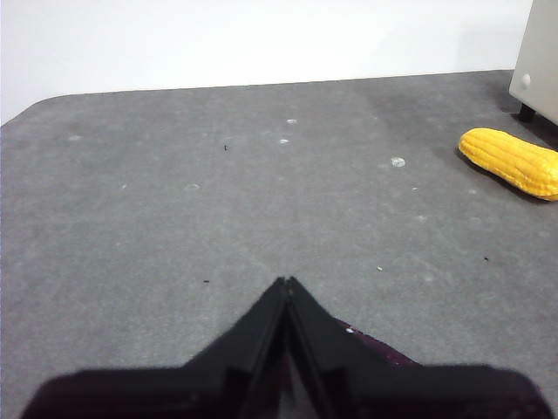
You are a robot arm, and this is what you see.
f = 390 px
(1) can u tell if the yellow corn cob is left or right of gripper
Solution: Right.
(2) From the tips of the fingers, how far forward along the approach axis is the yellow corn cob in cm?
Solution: 25.5 centimeters.
